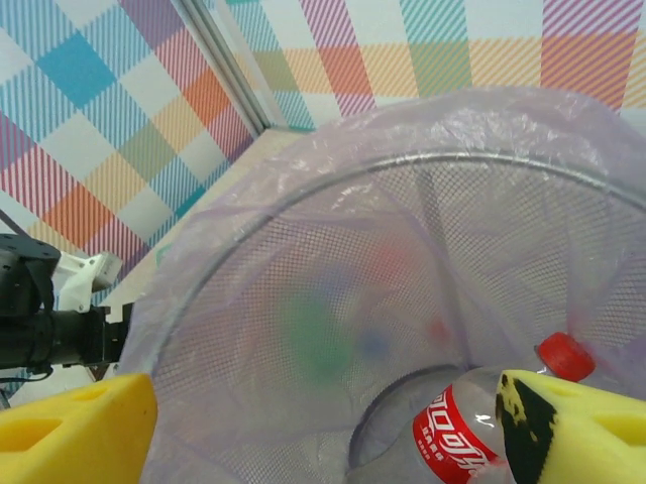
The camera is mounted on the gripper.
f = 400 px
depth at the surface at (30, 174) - 0.64 meters
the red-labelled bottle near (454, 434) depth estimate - 0.27 meters
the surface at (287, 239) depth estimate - 0.25 meters
